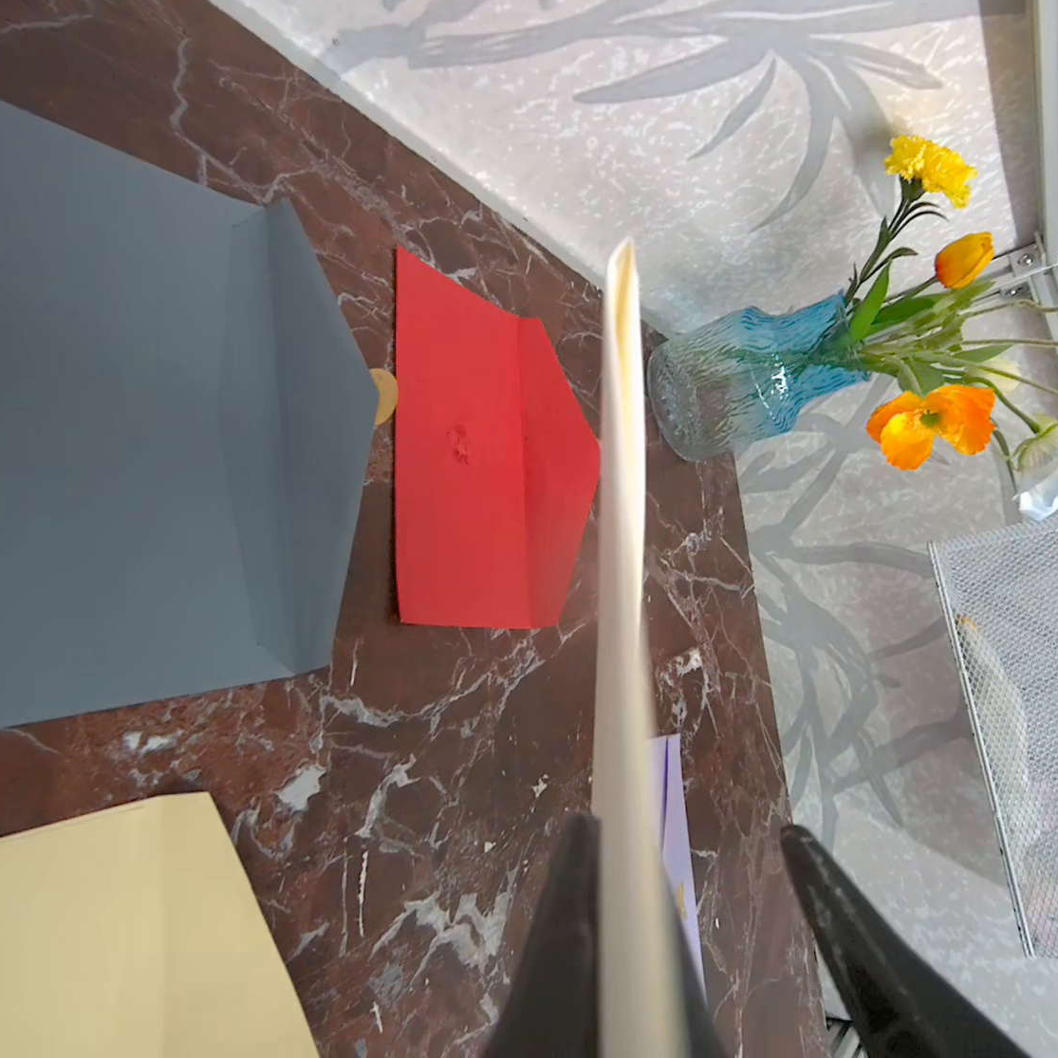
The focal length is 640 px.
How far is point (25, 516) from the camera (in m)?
0.224
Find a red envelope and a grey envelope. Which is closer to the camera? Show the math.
Red envelope: pixel (494, 435), depth ≈ 43.8 cm
Grey envelope: pixel (172, 396), depth ≈ 27.3 cm
Depths: 27.3 < 43.8
Closer to the camera: grey envelope
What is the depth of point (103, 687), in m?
0.232
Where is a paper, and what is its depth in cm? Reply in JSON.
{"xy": [77, 937], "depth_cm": 21.1}
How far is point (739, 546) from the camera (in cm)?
75.7
